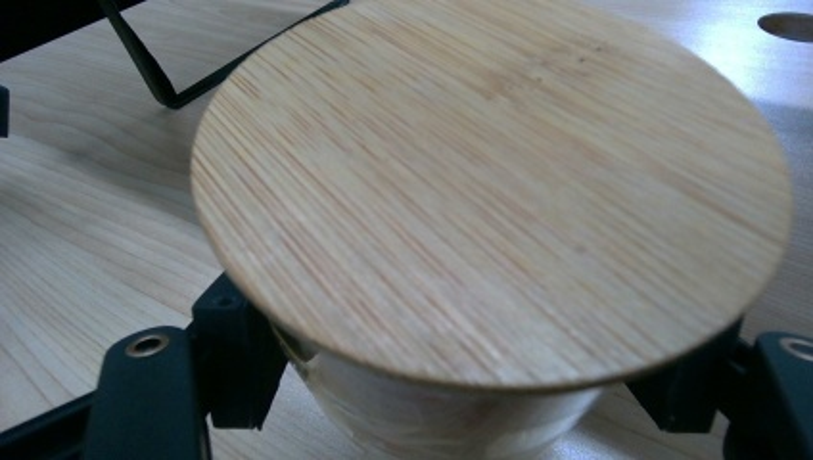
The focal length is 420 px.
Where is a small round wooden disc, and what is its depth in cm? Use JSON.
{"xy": [491, 184], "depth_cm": 5.9}
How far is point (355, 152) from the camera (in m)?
0.063
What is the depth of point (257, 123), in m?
0.068
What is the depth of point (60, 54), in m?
0.325
